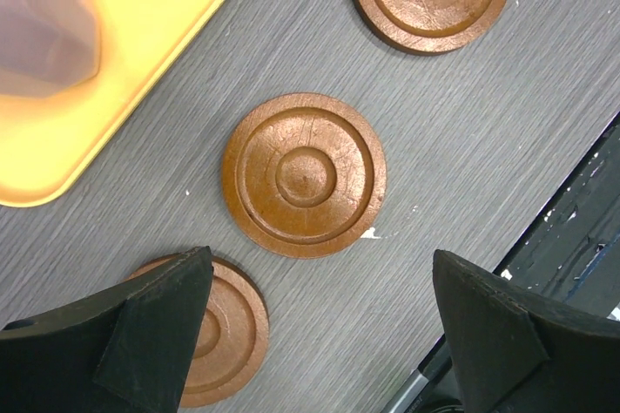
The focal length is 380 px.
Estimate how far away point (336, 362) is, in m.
0.286
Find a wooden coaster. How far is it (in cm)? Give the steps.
Pixel: (303, 160)
Edges: (222, 175), (386, 175)
Size in pixels = 386 − 222 = 164 px
Real size ≈ 10.9 cm
Distance = focal length × real size ÷ size in pixels = 380 × 10.9 ÷ 164 = 25.3 cm
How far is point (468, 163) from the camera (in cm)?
27.5
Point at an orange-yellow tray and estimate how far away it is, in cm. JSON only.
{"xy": [30, 139], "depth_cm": 22.9}
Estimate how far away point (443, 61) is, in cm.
26.0
